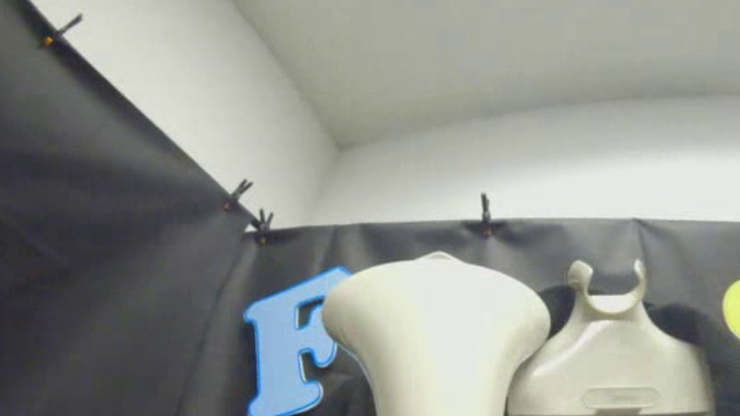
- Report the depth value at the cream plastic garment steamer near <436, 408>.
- About 111 mm.
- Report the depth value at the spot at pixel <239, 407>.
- About 764 mm.
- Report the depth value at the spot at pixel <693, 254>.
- About 688 mm.
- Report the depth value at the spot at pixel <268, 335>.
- About 864 mm.
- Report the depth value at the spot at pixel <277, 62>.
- About 2416 mm.
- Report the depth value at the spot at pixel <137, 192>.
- About 871 mm.
